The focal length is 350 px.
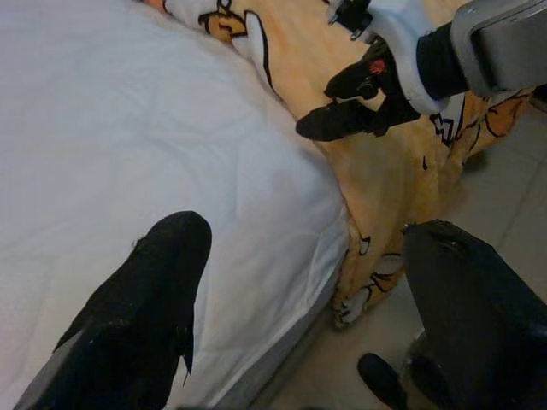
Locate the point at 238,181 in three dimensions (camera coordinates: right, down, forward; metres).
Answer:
(-0.032, -0.025, 0.303)

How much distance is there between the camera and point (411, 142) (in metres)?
0.390

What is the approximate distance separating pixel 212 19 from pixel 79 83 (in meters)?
0.163

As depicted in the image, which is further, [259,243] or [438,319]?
[259,243]

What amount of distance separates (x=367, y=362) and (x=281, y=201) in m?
0.625

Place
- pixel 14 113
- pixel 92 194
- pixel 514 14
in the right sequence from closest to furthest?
pixel 514 14
pixel 92 194
pixel 14 113

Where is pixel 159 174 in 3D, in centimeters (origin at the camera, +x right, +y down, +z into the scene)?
(-9.9, -3.0, 29.7)

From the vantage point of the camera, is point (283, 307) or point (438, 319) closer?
point (438, 319)

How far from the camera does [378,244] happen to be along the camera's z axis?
41.2 centimetres

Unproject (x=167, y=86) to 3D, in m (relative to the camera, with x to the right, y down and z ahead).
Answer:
(-0.111, -0.127, 0.356)

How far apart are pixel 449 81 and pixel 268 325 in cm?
22.8

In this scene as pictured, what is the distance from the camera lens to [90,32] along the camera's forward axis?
406mm

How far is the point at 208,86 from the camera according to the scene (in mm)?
358

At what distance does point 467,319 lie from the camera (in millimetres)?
70

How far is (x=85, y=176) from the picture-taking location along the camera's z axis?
293mm

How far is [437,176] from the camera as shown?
1.544 feet

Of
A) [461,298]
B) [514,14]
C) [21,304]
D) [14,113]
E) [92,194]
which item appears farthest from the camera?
[14,113]

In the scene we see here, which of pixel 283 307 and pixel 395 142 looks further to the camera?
pixel 395 142

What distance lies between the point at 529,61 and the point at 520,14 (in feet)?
0.082

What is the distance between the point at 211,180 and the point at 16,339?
0.172 m

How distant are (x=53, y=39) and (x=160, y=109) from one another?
0.182 metres

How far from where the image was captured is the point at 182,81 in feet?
1.184

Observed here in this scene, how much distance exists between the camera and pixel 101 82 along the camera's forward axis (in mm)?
357
